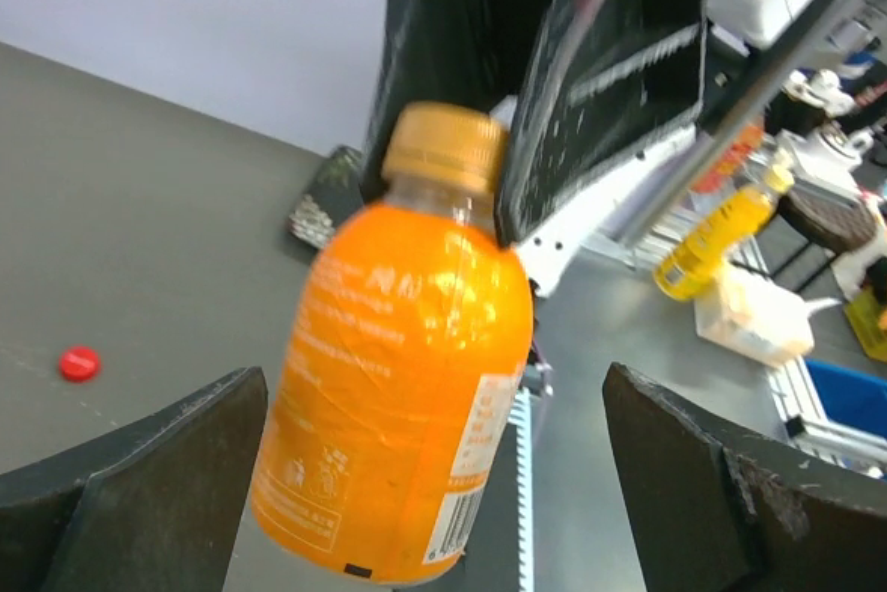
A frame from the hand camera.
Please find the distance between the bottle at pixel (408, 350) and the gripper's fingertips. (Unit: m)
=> 0.020 m
